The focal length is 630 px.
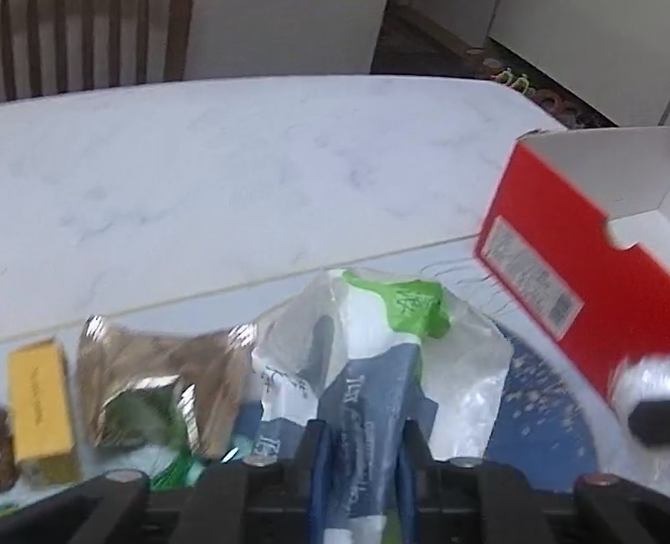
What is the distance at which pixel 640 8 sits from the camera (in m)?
2.001

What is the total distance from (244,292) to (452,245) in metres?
0.181

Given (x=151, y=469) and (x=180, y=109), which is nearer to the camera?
(x=151, y=469)

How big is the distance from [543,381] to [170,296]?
0.258 m

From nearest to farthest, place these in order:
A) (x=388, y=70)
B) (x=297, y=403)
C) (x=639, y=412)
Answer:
(x=297, y=403)
(x=639, y=412)
(x=388, y=70)

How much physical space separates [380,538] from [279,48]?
142.3 centimetres

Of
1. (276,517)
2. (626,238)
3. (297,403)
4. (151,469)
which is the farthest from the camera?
(626,238)

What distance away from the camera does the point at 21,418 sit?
0.280 meters

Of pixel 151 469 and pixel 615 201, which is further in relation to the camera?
pixel 615 201

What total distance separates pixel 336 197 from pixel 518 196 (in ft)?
0.510

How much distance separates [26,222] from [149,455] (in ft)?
0.731

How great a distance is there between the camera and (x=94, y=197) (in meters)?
0.465

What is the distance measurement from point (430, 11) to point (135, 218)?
298.9 cm

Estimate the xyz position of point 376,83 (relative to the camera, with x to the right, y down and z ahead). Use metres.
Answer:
(0.048, -0.222, 0.712)

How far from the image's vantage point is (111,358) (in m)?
0.318

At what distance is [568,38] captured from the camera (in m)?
2.343

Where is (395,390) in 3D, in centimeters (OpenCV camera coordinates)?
(1.4, 2.8, 14.6)

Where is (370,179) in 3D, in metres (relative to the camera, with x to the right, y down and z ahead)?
(0.031, -0.083, 0.552)

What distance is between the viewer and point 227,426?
0.303 meters

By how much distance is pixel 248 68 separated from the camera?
1406mm

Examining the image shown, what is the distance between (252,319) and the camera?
15.88 inches

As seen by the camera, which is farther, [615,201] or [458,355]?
[615,201]

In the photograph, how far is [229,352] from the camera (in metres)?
0.348
